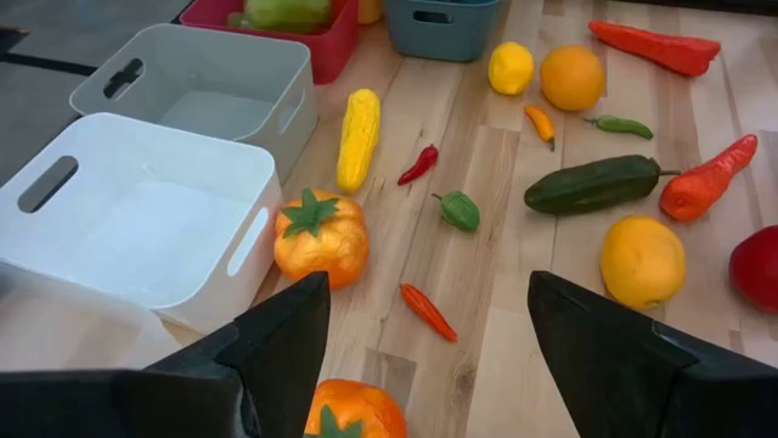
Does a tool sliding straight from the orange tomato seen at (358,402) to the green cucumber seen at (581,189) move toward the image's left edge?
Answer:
no
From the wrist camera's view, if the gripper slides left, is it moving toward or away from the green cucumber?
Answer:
away from
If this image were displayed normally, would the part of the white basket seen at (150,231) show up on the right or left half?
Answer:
left
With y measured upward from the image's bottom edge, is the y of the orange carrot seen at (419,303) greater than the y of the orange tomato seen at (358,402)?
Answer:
yes
